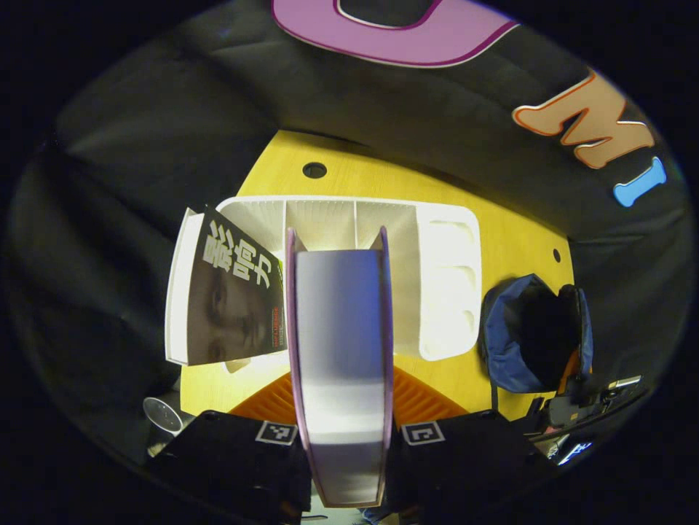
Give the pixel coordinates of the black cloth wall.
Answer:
[173, 131]

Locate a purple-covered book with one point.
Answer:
[339, 350]

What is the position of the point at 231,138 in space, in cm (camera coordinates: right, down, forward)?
(-31.1, -37.4, 48.0)

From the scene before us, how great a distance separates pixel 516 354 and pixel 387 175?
59.8cm

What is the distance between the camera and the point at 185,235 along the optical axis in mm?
169

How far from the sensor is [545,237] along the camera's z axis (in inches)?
22.53

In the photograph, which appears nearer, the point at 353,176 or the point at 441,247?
the point at 441,247

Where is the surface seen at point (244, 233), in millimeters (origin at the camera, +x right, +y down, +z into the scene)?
(-121, -38, 248)

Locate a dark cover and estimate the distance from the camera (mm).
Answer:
(231, 299), 215 mm

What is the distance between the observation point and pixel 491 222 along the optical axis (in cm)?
53.6

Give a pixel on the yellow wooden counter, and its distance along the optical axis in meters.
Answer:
(501,248), 0.518 meters

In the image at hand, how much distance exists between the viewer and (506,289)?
43.6 cm

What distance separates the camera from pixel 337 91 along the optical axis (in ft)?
1.06

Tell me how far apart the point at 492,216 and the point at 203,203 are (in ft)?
2.75

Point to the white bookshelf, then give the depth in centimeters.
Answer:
(450, 277), 29.4 centimeters

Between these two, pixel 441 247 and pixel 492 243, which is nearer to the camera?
pixel 441 247

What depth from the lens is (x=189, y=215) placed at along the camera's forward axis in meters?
0.18

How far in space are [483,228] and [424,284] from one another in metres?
0.37

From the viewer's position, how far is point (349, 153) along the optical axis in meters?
0.56

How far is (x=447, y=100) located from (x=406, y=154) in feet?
0.74

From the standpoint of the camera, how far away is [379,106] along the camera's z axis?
0.34 m

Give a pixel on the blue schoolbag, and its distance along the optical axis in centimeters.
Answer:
(508, 343), 42.5 centimeters

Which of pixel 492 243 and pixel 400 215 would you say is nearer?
pixel 400 215
